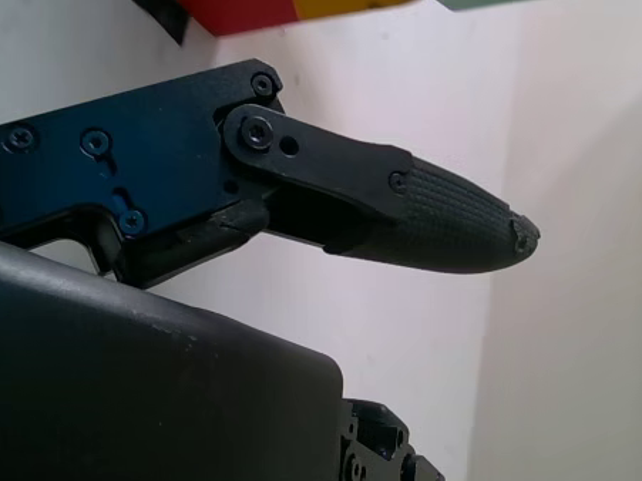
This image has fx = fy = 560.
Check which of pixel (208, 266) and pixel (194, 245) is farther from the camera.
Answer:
pixel (208, 266)
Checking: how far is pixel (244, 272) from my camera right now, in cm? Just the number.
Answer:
26.0
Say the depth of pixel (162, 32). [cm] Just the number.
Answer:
20.3
